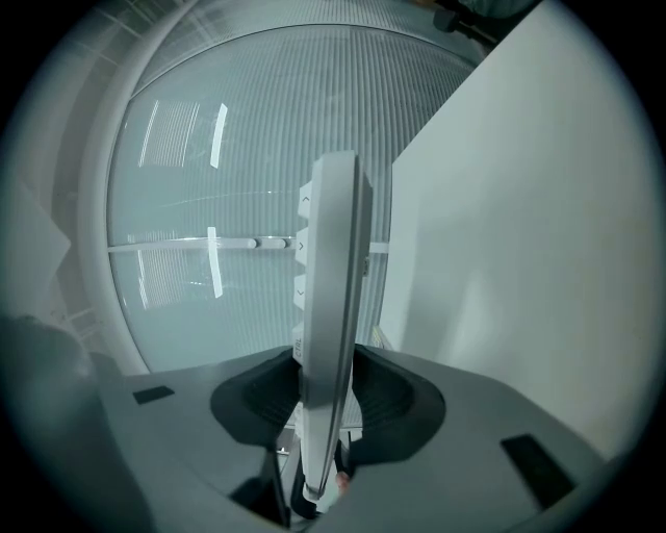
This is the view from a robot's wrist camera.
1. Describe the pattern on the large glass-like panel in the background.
It has a pattern of fine, parallel vertical lines.
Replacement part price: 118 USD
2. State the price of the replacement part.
118 USD
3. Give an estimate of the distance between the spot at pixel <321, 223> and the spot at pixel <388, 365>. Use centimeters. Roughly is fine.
8
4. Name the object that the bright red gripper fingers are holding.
The gripper fingers are black, not red; they hold a keyboard.
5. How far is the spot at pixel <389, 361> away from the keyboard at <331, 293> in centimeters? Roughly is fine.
5
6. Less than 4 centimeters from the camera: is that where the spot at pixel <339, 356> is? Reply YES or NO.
NO
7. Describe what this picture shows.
A fisheye view shows a gripper with black fingers holding a pale keyboard edge-on, with a striped glass-like panel behind it and a large plain white surface on the right.
